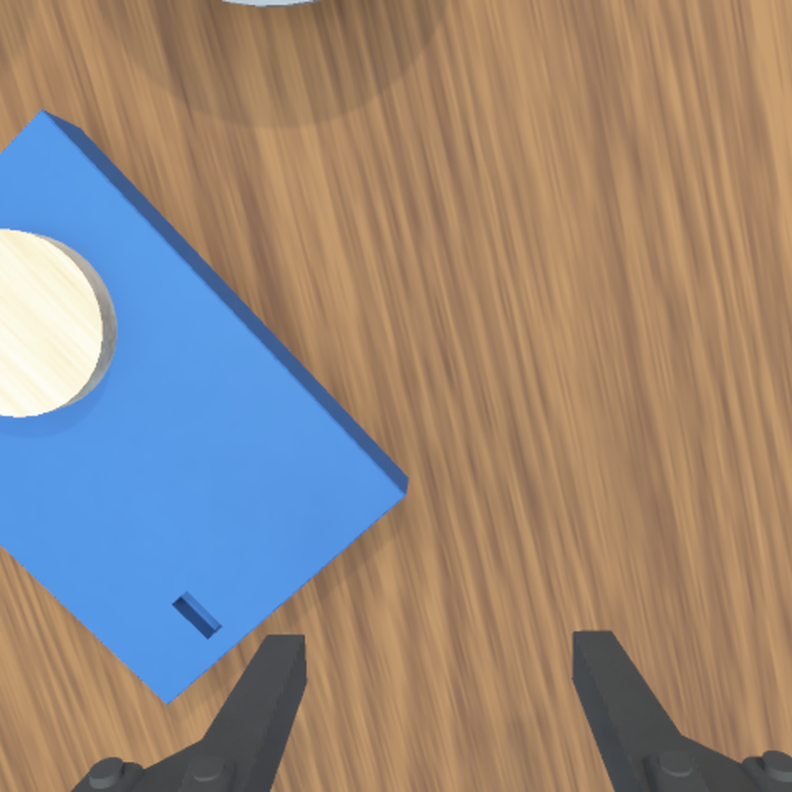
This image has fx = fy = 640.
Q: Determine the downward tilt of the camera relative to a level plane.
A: 81°.
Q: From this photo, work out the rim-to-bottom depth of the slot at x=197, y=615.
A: 0.2 in.
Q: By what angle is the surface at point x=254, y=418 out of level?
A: 0°.
